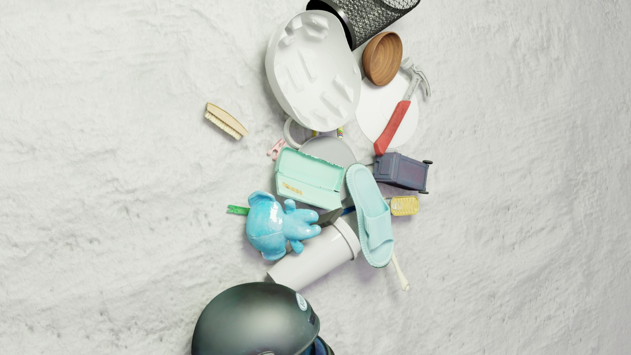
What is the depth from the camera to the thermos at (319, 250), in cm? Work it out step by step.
Edges: (274, 282), (354, 232)
True span across the line of sight ~ 23.4 cm
Apparent span = sqrt((354 - 274)**2 + (282 - 232)**2) = 94 px
Focal length ~ 450 px
Depth = focal length * true span / apparent span = 450 * 23.4 / 94 = 112.0 cm
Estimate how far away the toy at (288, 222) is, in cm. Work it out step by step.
Edges: (245, 228), (321, 228)
True span across the line of sight ~ 17.8 cm
Apparent span = 321 - 245 = 76 px
Depth = focal length * true span / apparent span = 450 * 17.8 / 76 = 105.4 cm
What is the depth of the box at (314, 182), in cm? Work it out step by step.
Edges: (274, 167), (340, 187)
True span across the line of sight ~ 16.9 cm
Apparent span = sqrt((340 - 274)**2 + (187 - 167)**2) = 69 px
Depth = focal length * true span / apparent span = 450 * 16.9 / 69 = 110.2 cm
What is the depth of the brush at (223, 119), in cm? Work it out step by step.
Edges: (205, 105), (247, 135)
True span across the line of sight ~ 12.0 cm
Apparent span = sqrt((247 - 205)**2 + (135 - 105)**2) = 52 px
Depth = focal length * true span / apparent span = 450 * 12.0 / 52 = 103.8 cm
